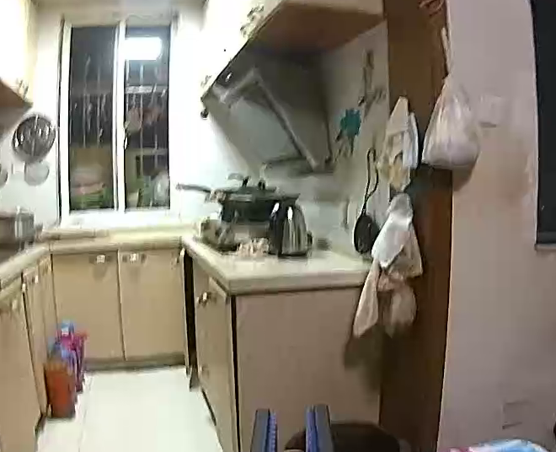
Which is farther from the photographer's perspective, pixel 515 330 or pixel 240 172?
pixel 240 172

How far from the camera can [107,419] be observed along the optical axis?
227.0 centimetres

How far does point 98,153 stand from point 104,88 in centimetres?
44.5

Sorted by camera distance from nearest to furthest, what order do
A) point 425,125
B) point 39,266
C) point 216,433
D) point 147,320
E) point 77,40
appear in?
point 425,125, point 216,433, point 39,266, point 147,320, point 77,40

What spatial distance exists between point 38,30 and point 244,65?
68.33 inches

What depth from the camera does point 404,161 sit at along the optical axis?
147.1 cm

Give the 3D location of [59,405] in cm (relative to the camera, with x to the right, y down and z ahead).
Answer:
(-107.6, 84.8, 226.4)

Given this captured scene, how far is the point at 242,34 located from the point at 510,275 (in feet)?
4.634

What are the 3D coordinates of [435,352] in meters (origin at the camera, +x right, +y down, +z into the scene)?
(0.476, 0.373, 1.479)

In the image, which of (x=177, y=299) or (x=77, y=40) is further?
(x=77, y=40)

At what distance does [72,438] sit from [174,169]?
6.366ft

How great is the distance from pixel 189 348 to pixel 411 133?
76.36 inches

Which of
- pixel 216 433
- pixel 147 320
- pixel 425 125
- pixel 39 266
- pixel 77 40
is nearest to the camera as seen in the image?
pixel 425 125

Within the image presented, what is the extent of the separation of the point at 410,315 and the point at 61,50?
2.866 m

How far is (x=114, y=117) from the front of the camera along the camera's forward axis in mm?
3324

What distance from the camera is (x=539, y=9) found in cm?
158.7

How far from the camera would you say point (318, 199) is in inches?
95.34

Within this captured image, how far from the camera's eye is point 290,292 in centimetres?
161.6

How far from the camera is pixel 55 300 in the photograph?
2769 mm

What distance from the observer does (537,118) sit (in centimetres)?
152.0

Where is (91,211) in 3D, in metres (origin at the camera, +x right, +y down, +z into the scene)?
(-1.240, -0.117, 3.309)

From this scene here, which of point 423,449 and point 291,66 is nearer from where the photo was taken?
point 423,449

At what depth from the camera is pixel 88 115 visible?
3.273 meters
